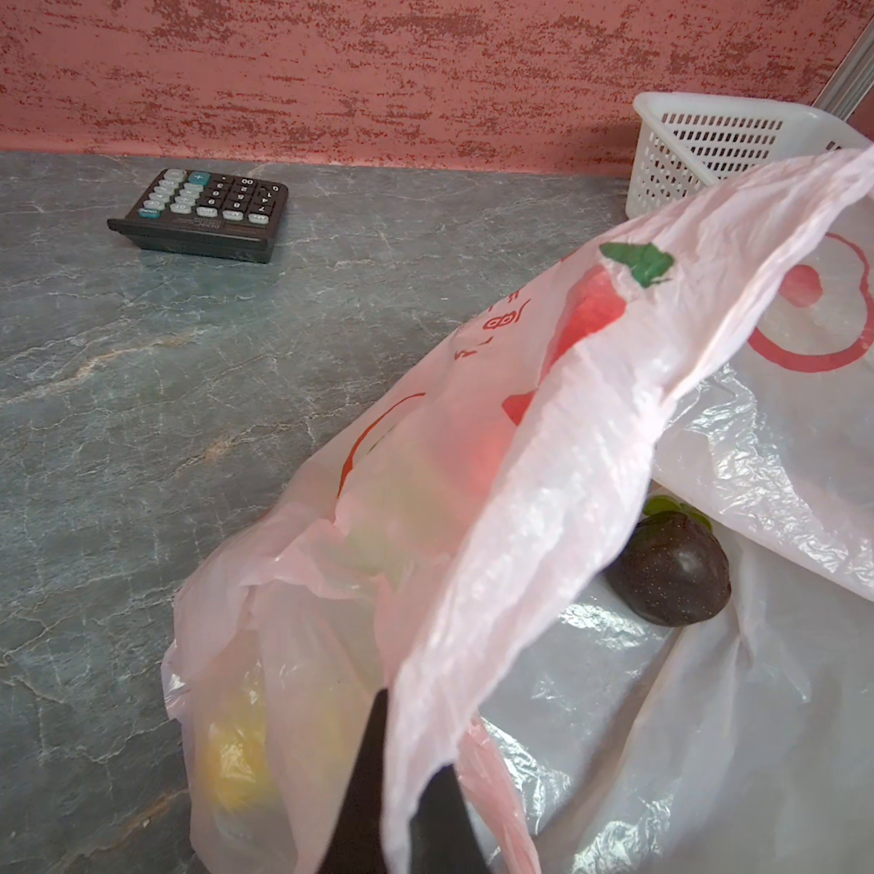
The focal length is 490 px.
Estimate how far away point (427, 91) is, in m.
0.533
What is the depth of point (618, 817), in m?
0.237
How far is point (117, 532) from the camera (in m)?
0.282
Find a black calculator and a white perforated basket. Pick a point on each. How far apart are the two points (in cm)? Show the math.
Black calculator: pixel (200, 213), depth ≈ 41.8 cm
White perforated basket: pixel (706, 138), depth ≈ 54.2 cm
Difference in the image plane ≈ 52.3 cm
Depth difference = 54.2 - 41.8 = 12.4 cm
Total distance = sqrt(difference in the image plane^2 + depth difference^2) = sqrt(52.3^2 + 12.4^2) = 53.7 cm
